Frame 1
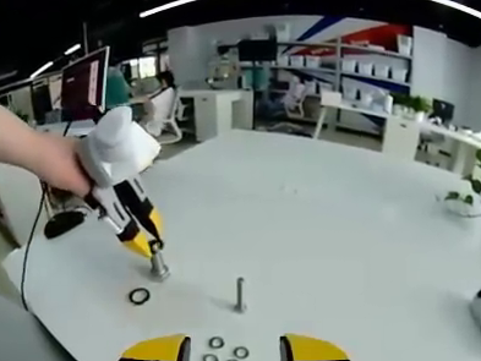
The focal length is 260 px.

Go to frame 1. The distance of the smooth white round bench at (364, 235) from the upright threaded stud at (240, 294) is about 30.6 cm.
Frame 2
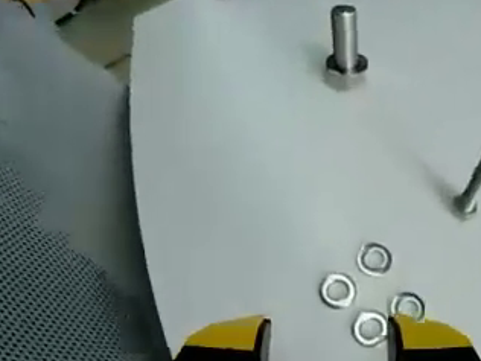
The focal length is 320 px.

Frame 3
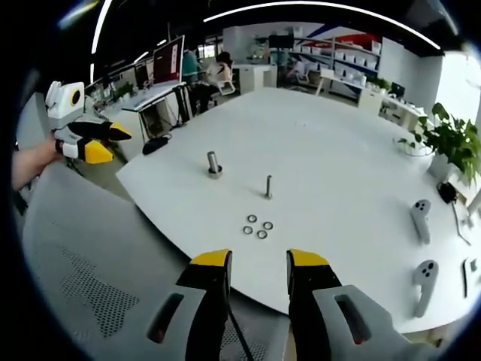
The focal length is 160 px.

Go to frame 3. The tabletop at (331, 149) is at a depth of 45.5 cm.
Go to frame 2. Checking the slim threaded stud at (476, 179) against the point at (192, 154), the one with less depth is the slim threaded stud at (476, 179).
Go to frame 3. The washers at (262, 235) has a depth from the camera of 27.2 cm.
